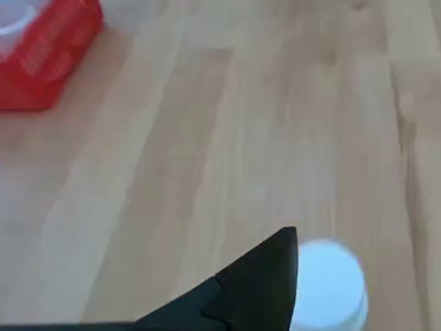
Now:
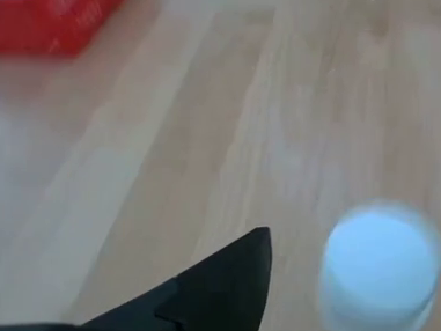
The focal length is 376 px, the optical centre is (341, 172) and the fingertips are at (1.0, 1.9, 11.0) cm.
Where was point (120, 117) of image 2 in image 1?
[99, 160]
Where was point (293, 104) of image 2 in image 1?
[254, 137]
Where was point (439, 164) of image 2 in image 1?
[383, 184]
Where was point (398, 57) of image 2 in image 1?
[346, 86]
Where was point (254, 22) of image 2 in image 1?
[214, 61]
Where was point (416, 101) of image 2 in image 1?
[362, 127]
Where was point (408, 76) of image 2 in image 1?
[354, 105]
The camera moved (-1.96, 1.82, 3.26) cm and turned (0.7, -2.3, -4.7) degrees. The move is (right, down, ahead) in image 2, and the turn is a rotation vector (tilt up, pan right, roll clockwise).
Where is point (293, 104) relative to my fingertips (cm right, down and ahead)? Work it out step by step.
Same point in image 1: (254, 137)
Lens distortion: small
With the camera's turn undone = (254, 137) rotated by (-0.7, 2.3, 4.7) degrees = (273, 136)
Disparity in y = 136 − 104 = 32 px
Pixels from centre = 136 − 172 = -36 px
Depth = (focal length × move down − pixels from centre × move ahead) ÷ disparity = (376 × 1.82 − (-36) × 3.26) ÷ 32 = (684.32 − (-117.36)) ÷ 32 = 801.68 ÷ 32 = 25.1 cm
Right of the camera = (x − centre x) × depth ÷ focal length = (293 − 341) × 25.1 ÷ 376 = -3.2 cm
Down from the camera = (y − centre y) × depth ÷ focal length = (104 − 172) × 25.1 ÷ 376 = -4.5 cm
Offset = (right, down, depth) − fingertips = (-3.2, -4.5, 25.1) − (1.0, 1.9, 11.0) = (-4.2, -6.4, 14.1) cm
If I closed now, would that point be between the fingertips? no
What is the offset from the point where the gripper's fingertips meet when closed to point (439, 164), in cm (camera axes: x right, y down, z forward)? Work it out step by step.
Same point in image 1: (383, 184)
Lens distortion: small
With the camera's turn undone = (383, 184) rotated by (-0.7, 2.3, 4.7) degrees = (397, 193)
Disparity in x = 397 − 439 = -42 px
Pixels from centre = 397 − 341 = 56 px
Depth = (focal length × move right − pixels from centre × move ahead) ÷ disparity = (376 × (-1.96) − 56 × 3.26) ÷ (-42) = (-736.96 − 182.56) ÷ (-42) = -919.52 ÷ (-42) = 21.9 cm
Right of the camera = (x − centre x) × depth ÷ focal length = (439 − 341) × 21.9 ÷ 376 = 5.7 cm
Down from the camera = (y − centre y) × depth ÷ focal length = (164 − 172) × 21.9 ÷ 376 = -0.5 cm
Offset = (right, down, depth) − fingertips = (5.7, -0.5, 21.9) − (1.0, 1.9, 11.0) = (4.7, -2.4, 10.9) cm
If I closed now, would that point be between the fingertips? no
